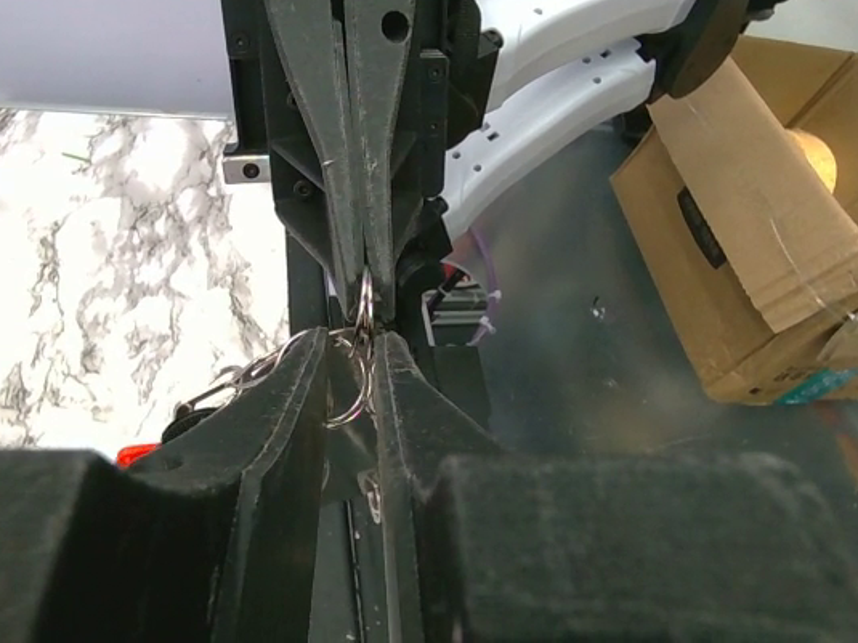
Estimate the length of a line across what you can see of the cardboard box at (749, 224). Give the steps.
Real span ≈ 34.0 cm
Opposite edges: (749, 39), (749, 403)
Span in the image = 403 − 39 = 364 px
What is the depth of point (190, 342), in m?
0.51
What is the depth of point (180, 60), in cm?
67.7
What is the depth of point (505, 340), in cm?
57.0
